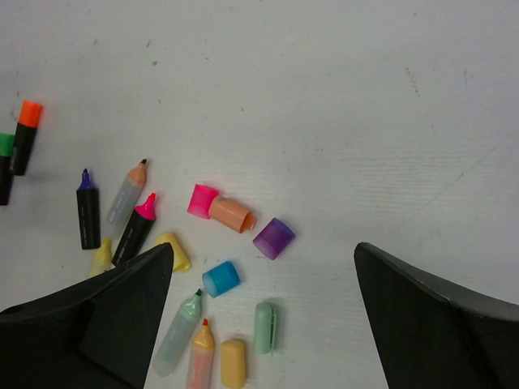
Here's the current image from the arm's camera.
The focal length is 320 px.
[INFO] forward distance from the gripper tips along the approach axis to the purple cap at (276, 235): 2.9 inches
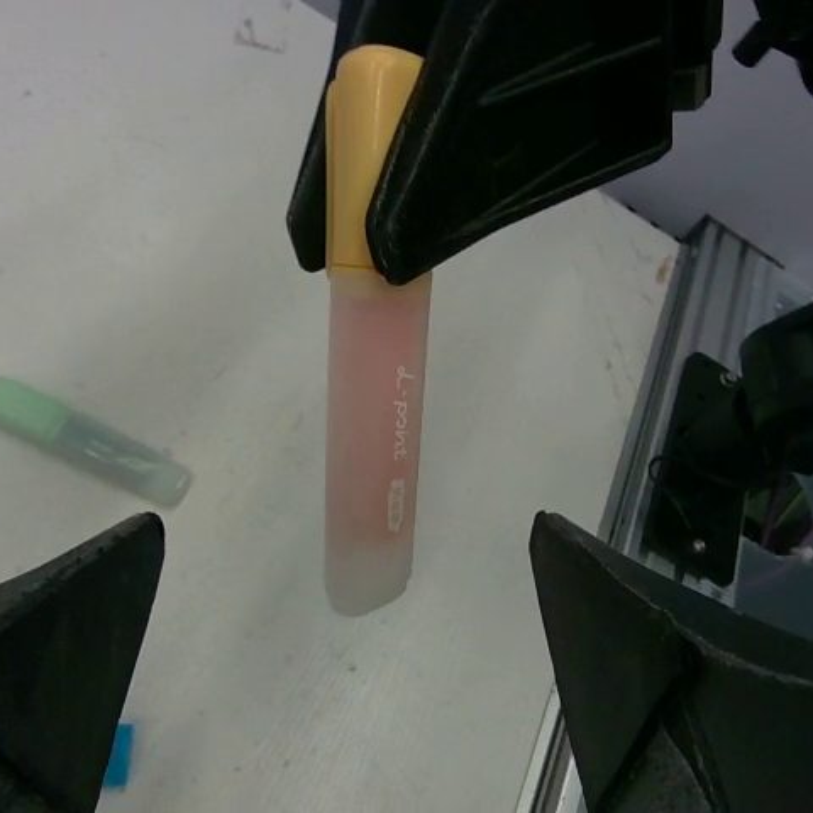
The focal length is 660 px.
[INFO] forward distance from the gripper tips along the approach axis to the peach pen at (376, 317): 0.9 inches
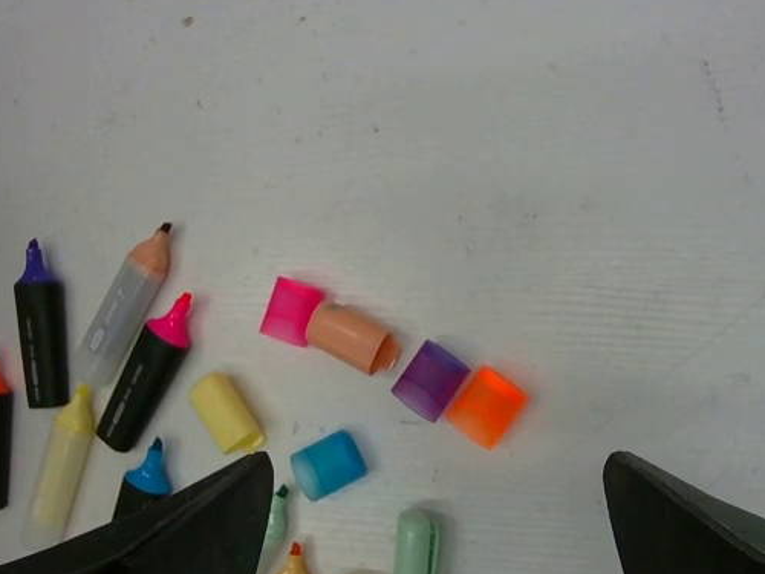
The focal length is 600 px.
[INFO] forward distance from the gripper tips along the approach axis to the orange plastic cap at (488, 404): 3.1 inches
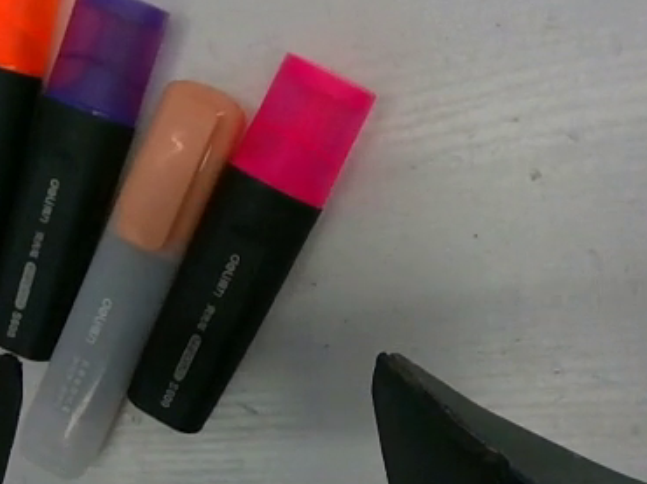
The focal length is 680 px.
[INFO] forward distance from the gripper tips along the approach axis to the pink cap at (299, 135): 2.1 inches
